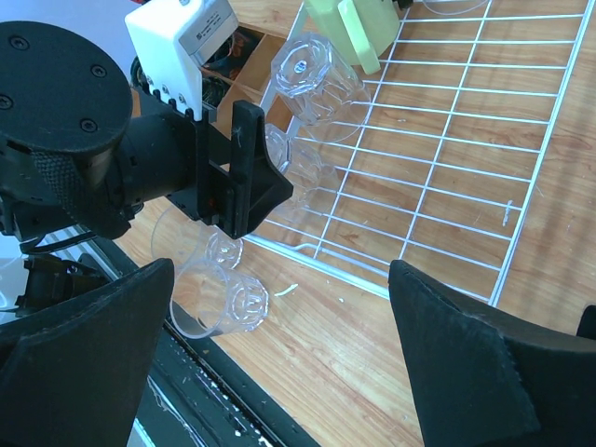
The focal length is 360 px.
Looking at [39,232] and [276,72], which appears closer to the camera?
[39,232]

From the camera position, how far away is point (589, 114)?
33.0cm

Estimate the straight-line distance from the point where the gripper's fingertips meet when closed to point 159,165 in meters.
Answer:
0.127

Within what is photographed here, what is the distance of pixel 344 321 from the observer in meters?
0.391

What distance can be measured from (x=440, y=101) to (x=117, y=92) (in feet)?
1.166

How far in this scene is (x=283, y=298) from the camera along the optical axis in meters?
0.435

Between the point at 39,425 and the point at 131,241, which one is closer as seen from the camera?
the point at 39,425

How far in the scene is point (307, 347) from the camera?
0.403m

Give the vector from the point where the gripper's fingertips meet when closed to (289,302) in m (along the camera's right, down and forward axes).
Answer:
(-0.001, 0.076, 0.281)

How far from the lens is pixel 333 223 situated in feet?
1.410

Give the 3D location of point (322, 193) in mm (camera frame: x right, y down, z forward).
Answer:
(34, -35, 448)

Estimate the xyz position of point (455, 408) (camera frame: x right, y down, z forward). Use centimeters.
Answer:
(4.0, 4.6, 8.9)

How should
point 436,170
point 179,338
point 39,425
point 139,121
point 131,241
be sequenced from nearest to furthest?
point 39,425
point 139,121
point 436,170
point 179,338
point 131,241

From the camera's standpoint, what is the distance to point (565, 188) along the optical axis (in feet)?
1.059

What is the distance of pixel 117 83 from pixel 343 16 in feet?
0.865

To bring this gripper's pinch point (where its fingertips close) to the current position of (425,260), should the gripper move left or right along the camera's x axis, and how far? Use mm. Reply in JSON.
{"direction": "right", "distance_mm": 138}

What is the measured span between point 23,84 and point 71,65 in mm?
20

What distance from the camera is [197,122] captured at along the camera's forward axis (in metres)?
0.227

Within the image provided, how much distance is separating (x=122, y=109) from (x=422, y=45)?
1.307 ft

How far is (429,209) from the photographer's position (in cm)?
37.8

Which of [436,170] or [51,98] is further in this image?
[436,170]

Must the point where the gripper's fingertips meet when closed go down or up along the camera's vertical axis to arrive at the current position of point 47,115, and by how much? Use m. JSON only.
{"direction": "up", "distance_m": 0.059}

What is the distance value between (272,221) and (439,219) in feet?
0.674

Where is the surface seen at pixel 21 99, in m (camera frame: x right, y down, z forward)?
(-0.100, -0.045, 0.131)

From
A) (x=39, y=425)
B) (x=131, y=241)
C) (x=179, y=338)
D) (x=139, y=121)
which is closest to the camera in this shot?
(x=39, y=425)

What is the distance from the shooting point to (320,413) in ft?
1.235

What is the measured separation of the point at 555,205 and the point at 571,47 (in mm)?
162
